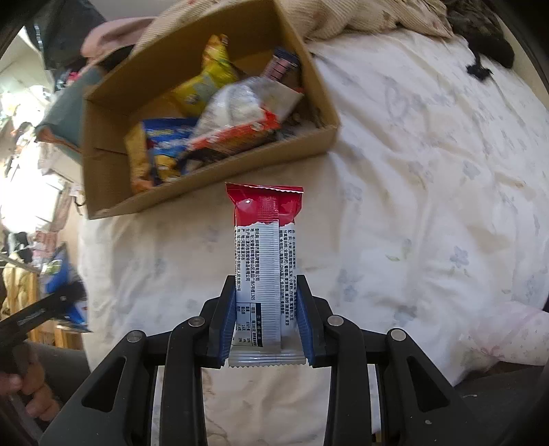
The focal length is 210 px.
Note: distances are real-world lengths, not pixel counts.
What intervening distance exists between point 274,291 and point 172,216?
0.676 ft

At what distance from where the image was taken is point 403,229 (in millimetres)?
165

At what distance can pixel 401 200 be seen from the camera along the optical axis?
6.76 inches

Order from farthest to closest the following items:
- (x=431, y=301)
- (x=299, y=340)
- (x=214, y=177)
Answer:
(x=214, y=177), (x=431, y=301), (x=299, y=340)

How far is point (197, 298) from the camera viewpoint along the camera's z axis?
21.3cm

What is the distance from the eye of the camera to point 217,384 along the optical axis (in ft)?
0.56

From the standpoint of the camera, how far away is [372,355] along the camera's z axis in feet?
0.20

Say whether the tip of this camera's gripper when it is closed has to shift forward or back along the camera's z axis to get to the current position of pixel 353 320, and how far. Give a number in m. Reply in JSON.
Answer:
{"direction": "forward", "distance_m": 0.029}

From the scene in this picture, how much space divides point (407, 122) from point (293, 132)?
0.14 m

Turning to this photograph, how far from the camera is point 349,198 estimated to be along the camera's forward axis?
194 millimetres

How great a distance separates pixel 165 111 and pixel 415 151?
1.129ft

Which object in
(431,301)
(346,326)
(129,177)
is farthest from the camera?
(129,177)

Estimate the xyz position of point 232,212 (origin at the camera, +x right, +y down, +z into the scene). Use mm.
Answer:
(-37, -18, 234)

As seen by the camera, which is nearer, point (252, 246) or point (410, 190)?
point (252, 246)

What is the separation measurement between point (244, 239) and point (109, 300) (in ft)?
0.96

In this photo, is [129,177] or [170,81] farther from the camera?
[129,177]

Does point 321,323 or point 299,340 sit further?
point 299,340

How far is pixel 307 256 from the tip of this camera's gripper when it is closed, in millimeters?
74

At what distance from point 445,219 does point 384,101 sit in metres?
0.17

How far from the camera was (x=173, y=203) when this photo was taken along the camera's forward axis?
0.872ft

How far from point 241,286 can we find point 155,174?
0.20m

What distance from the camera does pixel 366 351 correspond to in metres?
0.06

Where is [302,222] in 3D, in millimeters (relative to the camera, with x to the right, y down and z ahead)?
(35, -6, 205)

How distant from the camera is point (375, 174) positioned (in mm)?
190

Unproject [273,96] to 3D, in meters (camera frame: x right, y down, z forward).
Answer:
(0.008, -0.132, 0.184)

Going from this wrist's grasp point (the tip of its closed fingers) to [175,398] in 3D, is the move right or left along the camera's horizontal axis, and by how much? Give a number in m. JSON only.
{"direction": "left", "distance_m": 0.026}

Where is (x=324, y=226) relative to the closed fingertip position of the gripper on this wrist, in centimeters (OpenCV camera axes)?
(5.4, -3.8, 6.7)
